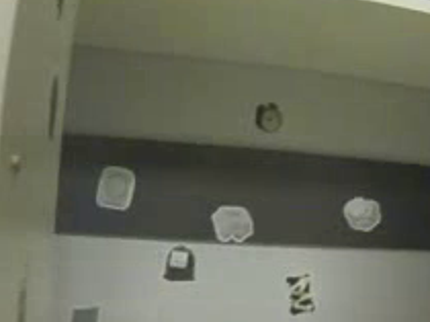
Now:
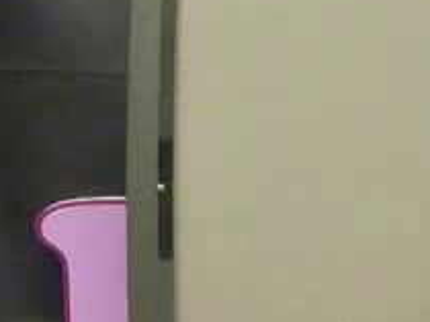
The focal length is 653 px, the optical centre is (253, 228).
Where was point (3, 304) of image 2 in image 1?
out of view
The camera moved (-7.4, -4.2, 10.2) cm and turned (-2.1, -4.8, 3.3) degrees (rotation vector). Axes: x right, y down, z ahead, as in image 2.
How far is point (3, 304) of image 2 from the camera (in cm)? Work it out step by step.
Same point in image 1: out of view, so can't triangulate
Depth by eye ≈ 61.5 cm
